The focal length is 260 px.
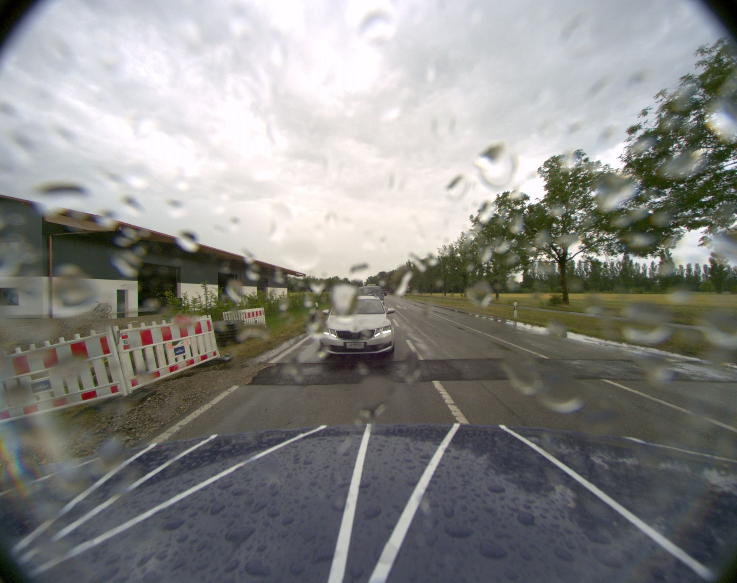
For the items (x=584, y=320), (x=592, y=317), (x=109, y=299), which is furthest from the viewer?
(x=109, y=299)

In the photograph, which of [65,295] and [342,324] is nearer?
[342,324]

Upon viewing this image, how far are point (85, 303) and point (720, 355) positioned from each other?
36.0 meters

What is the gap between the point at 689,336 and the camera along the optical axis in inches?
362

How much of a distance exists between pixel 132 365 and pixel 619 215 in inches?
774

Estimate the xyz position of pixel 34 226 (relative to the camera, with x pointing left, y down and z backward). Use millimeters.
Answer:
(24222, -4924, -18700)

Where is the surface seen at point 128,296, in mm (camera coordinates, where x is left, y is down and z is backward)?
(23562, 217, -25251)

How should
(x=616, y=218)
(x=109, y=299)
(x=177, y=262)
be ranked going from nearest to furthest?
(x=616, y=218), (x=109, y=299), (x=177, y=262)

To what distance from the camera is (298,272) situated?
6608 cm

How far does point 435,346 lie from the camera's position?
7438 mm

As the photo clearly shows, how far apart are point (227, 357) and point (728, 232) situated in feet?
77.4

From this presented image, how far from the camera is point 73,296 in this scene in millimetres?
20543

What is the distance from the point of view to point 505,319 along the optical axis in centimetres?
1459

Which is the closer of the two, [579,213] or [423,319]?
[423,319]

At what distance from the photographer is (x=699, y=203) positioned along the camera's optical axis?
1258 cm

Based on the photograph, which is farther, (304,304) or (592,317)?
(304,304)

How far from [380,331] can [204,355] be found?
4035mm

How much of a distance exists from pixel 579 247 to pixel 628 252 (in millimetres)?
12283

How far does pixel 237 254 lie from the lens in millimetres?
36257

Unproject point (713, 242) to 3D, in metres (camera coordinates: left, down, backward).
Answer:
(-18.85, -2.87, -14.19)

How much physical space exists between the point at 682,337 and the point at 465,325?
7.23 m

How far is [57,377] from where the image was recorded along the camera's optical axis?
11.6 ft

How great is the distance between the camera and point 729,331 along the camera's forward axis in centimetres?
1093
